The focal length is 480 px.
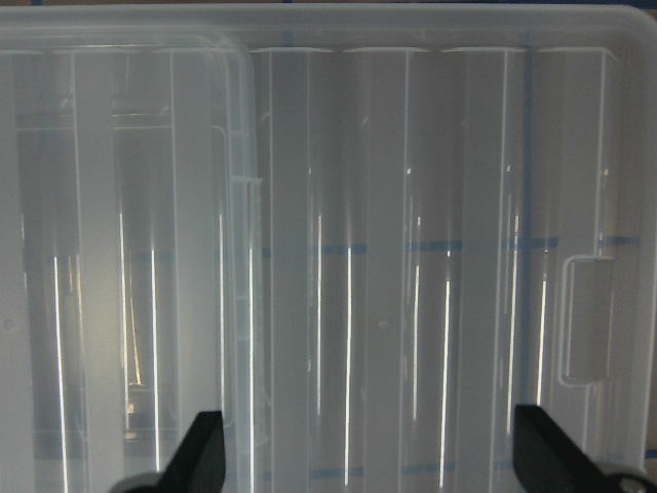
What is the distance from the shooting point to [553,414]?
51.5 cm

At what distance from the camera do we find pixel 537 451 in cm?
12.9

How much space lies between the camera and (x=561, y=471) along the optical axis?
0.11 m

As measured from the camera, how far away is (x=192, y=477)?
4.48 inches

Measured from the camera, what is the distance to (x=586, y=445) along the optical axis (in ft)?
1.71

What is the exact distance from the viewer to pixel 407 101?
1.579ft

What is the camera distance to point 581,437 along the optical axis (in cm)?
51.9

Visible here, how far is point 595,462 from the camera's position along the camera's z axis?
1.710 feet
